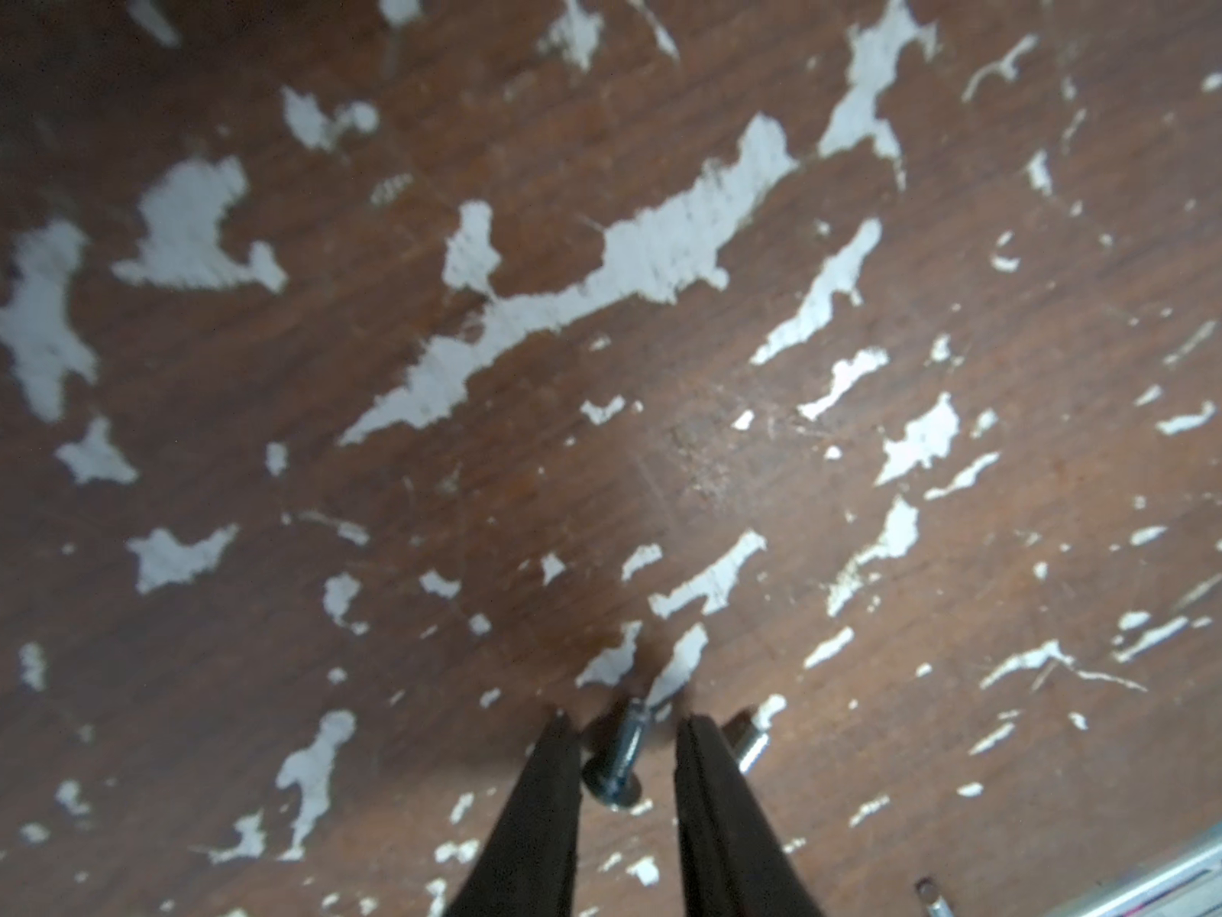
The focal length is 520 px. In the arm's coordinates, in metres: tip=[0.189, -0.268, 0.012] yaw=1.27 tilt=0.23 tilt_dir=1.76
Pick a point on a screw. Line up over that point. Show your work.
Screw: at (612, 781)
Spot straight below the gripper: (621, 743)
Gap right in the picture ≈ -0.002 m
Gap up in the picture ≈ -0.005 m
Picture right, in the arm's axes = (cos(yaw), sin(yaw)) = (cos(1.27), sin(1.27)) = (0.296, 0.955)
Picture up, in the arm's axes = (-sin(yaw), cos(yaw)) = (-0.955, 0.296)
Move = gap right × picture right + gap up × picture up = -0.002 × (0.296, 0.955) + (-0.005) × (-0.955, 0.296) = (0.004, -0.003) m
New position = tip + move = (0.189, -0.268) + (0.004, -0.003) = (0.193, -0.271) m
Length of the move = √(0.004² + (-0.003)²) = 0.005 m
Lined up before the move (within 0.02 m)? 0.005 < 0.02, so yes
